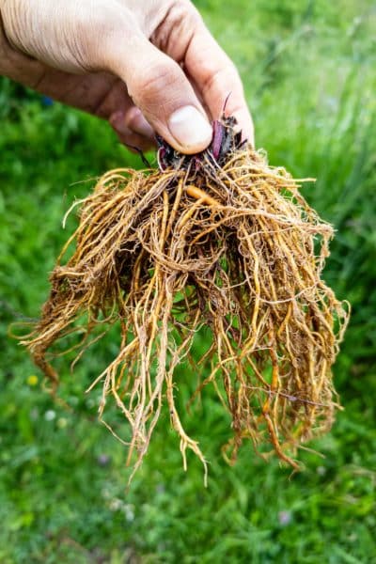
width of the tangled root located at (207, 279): 6.1 in
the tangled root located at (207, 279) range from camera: 14.6 in
